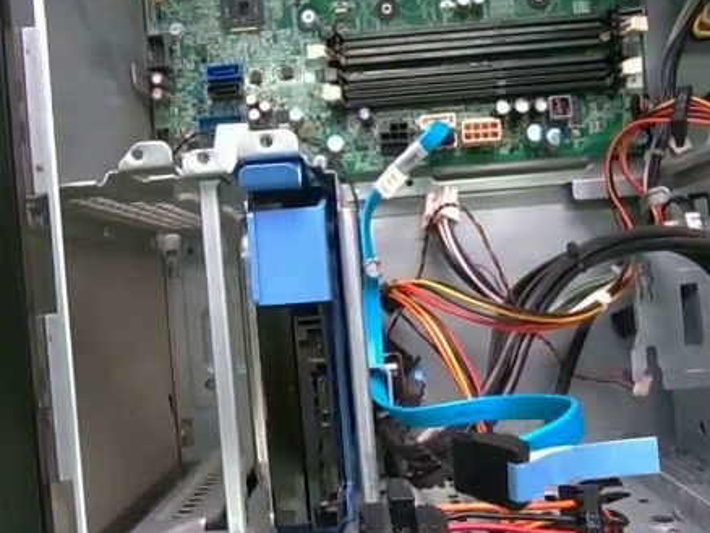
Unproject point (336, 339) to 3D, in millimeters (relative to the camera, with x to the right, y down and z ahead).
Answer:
(-5, 21, 186)

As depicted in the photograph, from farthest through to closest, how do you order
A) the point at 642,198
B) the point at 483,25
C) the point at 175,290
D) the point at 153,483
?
the point at 175,290 → the point at 483,25 → the point at 642,198 → the point at 153,483

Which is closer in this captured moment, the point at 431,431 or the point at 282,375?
the point at 282,375

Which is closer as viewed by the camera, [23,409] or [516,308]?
[23,409]

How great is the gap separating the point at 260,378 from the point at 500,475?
0.080 meters

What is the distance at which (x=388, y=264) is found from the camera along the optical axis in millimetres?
329

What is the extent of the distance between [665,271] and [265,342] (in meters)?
0.183

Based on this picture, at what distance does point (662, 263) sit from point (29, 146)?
24.2cm

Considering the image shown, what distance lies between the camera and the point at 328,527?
7.06 inches

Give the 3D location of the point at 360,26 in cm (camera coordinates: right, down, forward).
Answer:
(0.3, -11.9, 32.0)

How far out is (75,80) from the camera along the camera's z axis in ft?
0.820

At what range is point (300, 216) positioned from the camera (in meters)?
0.178

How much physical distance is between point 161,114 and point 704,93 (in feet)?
0.900

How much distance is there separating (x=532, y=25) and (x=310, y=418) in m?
0.231

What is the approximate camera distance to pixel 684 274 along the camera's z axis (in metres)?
0.270

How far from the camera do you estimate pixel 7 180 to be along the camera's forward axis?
0.165 metres

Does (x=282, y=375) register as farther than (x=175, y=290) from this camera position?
No

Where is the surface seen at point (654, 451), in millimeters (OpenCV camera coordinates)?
(64, 39, 134)

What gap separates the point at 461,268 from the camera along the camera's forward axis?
0.297 m

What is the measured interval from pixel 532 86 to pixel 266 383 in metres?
0.208

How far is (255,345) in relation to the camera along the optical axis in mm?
184

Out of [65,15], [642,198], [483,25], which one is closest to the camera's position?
[65,15]

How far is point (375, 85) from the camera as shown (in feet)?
1.030
